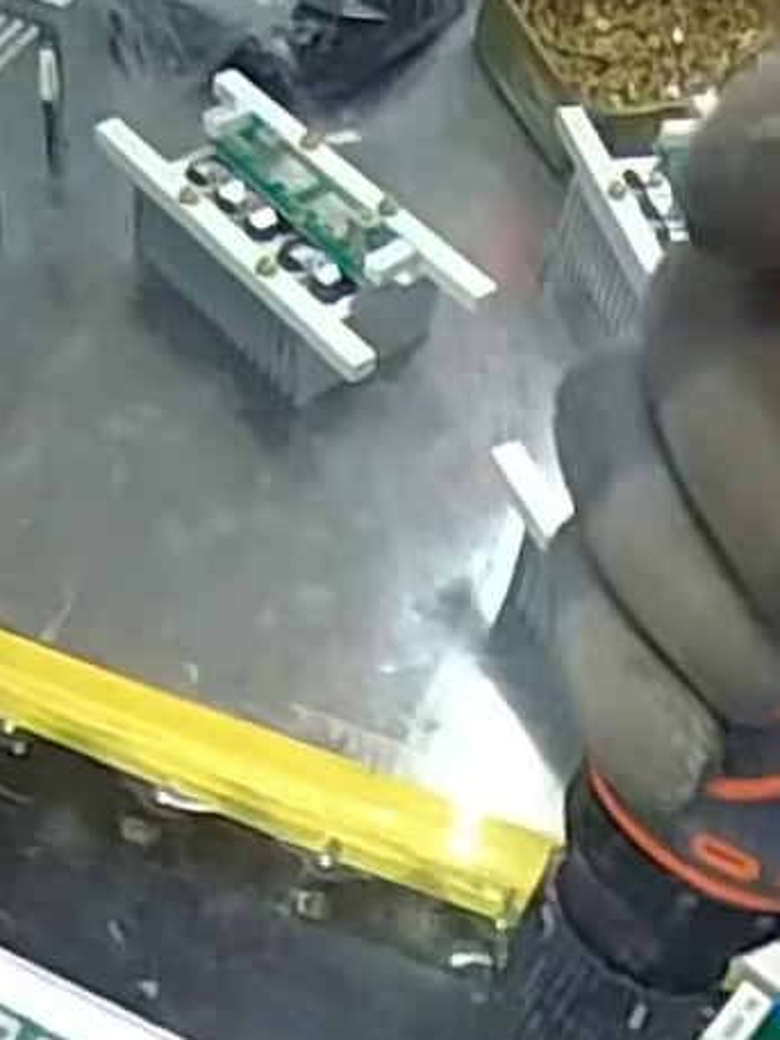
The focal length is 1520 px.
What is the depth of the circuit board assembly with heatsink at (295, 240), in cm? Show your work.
Edges: (113, 116), (379, 375)
Real size ≈ 16.4 cm
Size in the image = √((379 - 113)² + (375 - 116)²) = 371 px
Distance = focal length · real size / size in the image = 1520 · 16.4 / 371 = 67.2 cm
